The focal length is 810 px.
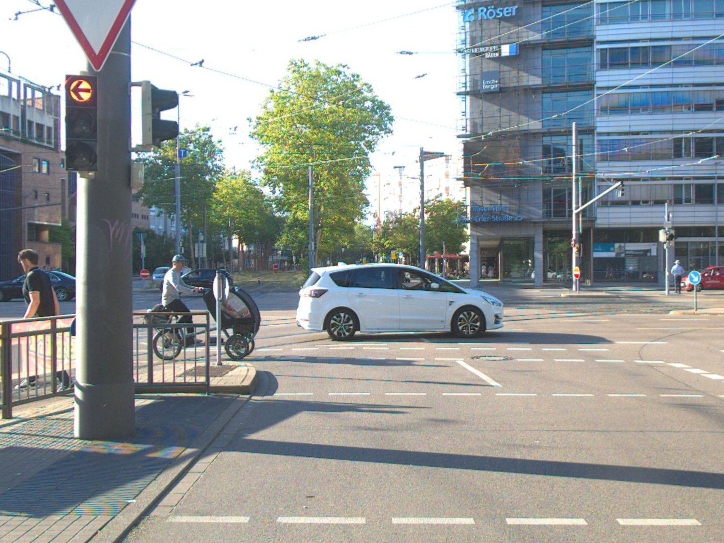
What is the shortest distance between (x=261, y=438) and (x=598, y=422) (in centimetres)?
340

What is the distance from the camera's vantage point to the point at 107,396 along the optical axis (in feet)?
24.2

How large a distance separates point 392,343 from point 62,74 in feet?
34.3

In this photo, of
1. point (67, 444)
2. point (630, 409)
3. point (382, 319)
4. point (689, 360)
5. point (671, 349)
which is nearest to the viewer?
point (67, 444)

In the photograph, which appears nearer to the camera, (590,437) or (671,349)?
(590,437)

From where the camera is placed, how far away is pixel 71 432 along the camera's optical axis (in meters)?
7.77

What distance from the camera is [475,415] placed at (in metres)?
8.62

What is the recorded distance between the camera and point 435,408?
29.7ft

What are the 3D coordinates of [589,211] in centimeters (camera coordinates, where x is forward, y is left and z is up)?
(6271, -1780, 443)

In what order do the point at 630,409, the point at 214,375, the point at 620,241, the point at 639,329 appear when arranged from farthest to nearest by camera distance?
the point at 620,241
the point at 639,329
the point at 214,375
the point at 630,409

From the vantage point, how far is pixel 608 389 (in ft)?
34.4

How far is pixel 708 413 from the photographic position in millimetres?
8799

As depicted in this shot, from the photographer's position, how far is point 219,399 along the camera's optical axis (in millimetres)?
9678

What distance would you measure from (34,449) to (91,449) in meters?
0.53

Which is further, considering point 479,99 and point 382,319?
point 479,99

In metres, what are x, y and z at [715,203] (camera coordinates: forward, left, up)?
(58.26, -25.92, 4.71)

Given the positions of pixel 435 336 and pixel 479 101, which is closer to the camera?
pixel 435 336

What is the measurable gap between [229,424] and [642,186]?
5611 centimetres

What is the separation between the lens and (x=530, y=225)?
62659 mm

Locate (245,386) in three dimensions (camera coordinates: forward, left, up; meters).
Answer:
(10.13, 1.44, -1.36)

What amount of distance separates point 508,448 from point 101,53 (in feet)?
16.2

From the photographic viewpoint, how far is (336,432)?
7747mm

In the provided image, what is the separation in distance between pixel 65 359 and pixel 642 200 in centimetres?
5577
